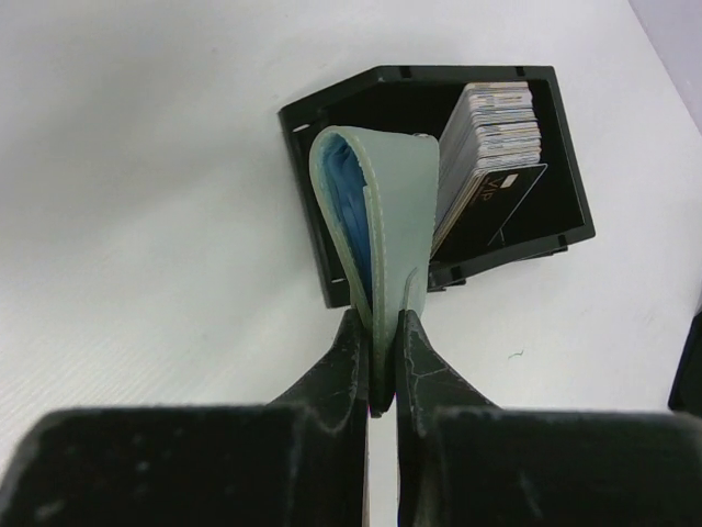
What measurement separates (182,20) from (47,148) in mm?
107

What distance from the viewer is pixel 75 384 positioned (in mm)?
242

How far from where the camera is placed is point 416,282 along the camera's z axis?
141mm

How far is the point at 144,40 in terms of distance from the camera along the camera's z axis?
275 millimetres

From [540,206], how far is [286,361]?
0.644ft

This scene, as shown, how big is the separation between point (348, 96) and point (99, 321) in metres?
0.173

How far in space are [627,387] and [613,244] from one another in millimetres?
132

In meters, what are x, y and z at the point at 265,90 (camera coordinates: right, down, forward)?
(-0.052, -0.108, 0.302)

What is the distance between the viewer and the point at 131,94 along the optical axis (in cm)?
26.9

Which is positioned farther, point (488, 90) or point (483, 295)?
point (483, 295)

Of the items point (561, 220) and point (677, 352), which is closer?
point (561, 220)

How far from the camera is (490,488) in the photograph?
0.029m

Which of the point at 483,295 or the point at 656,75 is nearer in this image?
the point at 483,295

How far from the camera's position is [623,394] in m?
0.407

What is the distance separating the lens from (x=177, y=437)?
33mm

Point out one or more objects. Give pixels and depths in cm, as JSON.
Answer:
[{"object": "grey-green card", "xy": [394, 210], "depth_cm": 12.2}]

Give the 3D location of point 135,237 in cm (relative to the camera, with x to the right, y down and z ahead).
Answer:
(-11.4, -1.4, 26.2)

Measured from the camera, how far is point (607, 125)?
441mm
